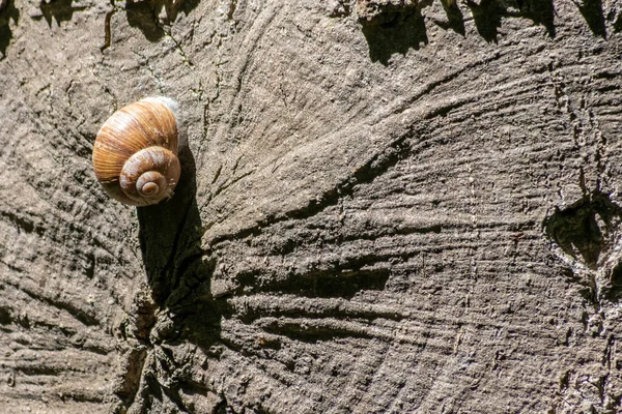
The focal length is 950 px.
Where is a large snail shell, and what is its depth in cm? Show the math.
Position in the image: (139, 152)
Edges: (129, 204), (150, 97)
Apparent size = √((150 - 129)² + (204 - 97)²) = 109 px
Actual size ≈ 3.8 cm
Depth = focal length · actual size / apparent size = 950 · 3.8 / 109 = 33.1 cm
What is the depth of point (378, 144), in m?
0.30
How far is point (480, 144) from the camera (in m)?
0.29
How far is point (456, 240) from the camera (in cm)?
29.5
